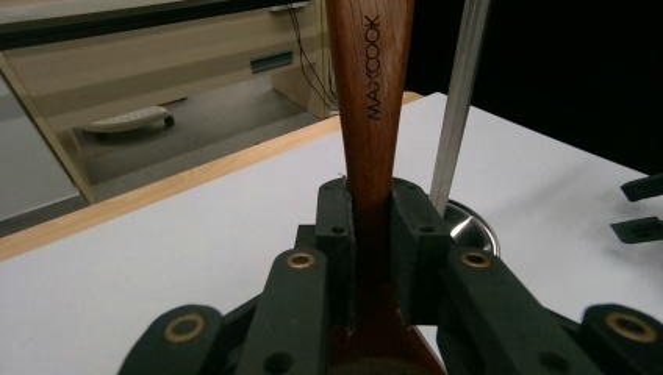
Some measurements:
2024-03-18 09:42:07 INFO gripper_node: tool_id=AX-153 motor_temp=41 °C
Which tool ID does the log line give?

The log line gives the tool ID as AX-153.

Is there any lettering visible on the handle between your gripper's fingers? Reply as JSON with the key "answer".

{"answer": "yes"}

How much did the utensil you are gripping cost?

I can't tell what the utensil cost from this photo.

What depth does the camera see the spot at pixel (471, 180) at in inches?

18.1 inches.

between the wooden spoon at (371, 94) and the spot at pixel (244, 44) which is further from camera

The spot at pixel (244, 44).

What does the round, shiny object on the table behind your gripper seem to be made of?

It seems to be made of shiny metal.

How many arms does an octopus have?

An octopus has eight arms.

